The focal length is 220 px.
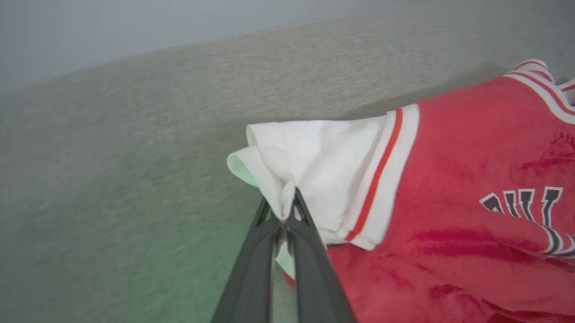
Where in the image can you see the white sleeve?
[323,170]

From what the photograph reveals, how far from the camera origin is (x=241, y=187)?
14.9cm

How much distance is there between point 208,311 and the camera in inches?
5.04

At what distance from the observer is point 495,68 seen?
22.8cm

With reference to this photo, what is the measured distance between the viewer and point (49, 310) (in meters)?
0.117

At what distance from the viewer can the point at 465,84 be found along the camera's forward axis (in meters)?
0.221
